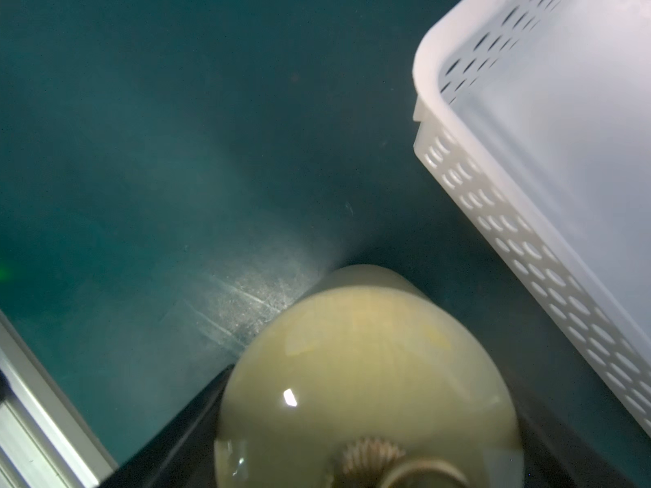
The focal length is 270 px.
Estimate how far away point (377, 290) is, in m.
0.073
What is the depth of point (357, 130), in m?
0.182
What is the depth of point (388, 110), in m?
0.181
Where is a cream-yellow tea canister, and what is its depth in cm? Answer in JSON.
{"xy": [363, 351], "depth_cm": 6.6}
